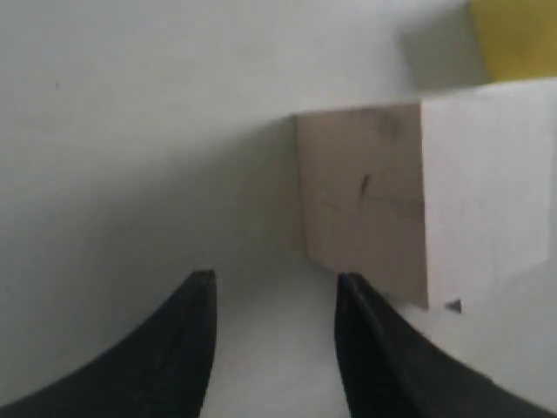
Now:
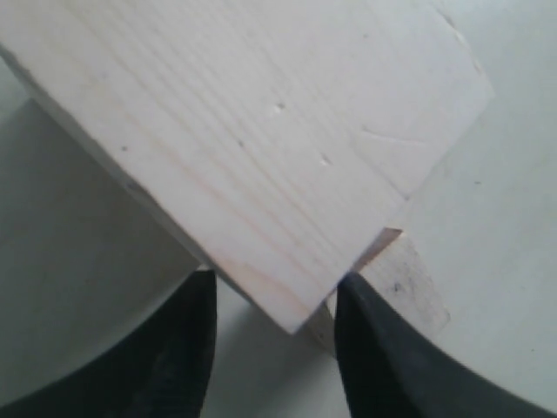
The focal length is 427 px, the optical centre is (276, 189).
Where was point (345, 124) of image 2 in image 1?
[537, 151]
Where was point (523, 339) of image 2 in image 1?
[502, 339]
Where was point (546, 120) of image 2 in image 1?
[552, 200]
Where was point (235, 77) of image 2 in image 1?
[511, 113]
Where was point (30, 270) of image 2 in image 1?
[285, 178]
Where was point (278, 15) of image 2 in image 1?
[531, 91]
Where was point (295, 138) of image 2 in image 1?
[520, 149]
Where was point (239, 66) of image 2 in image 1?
[514, 108]
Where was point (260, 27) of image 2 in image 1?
[525, 94]
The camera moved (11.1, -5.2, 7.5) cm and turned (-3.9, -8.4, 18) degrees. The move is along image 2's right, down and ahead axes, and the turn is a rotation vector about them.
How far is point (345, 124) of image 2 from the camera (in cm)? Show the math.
Same point in image 1: (537, 151)
Lens distortion: small
With the camera's turn undone = (537, 151) rotated by (3.9, 8.4, -18) degrees = (603, 17)
Disparity in x = 603 - 345 = 258 px
Pixels from centre = 603 - 276 = 327 px
Depth = (focal length · move right - pixels from centre · move ahead) / disparity = (427 · 11.1 - 327 · 7.5) / 258 = (4739.7 - 2452.5) / 258 = 2287.2 / 258 = 8.9 cm
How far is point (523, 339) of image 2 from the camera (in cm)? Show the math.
Same point in image 1: (502, 339)
Lens distortion: small
With the camera's turn undone = (502, 339) rotated by (3.9, 8.4, -18) degrees = (619, 228)
Disparity in y = 228 - 339 = -111 px
Pixels from centre = 228 - 189 = 39 px
Depth = (focal length · move down - pixels from centre · move ahead) / disparity = (427 · (-5.2) - 39 · 7.5) / (-111) = (-2220.4 - 292.5) / (-111) = -2512.9 / (-111) = 22.6 cm
